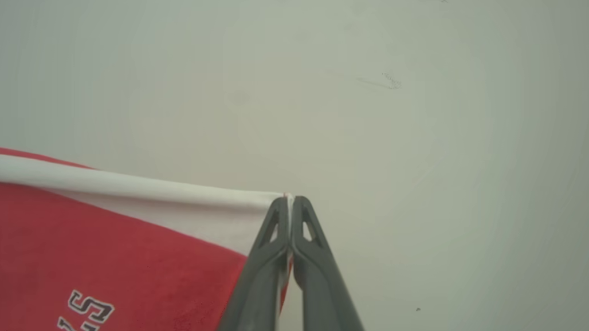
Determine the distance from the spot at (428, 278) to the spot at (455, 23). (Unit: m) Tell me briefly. Best guess: 0.285 m.
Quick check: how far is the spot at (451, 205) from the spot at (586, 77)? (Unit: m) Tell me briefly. About 0.199 m.
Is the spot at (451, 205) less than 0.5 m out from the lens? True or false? true
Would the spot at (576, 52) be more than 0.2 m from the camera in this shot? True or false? true
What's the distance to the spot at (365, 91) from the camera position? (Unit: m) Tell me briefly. 0.326 m from the camera.
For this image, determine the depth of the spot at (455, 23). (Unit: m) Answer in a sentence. The camera is 0.316 m from the spot at (455, 23).
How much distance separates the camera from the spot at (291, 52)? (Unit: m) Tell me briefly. Roughly 0.333 m from the viewpoint.
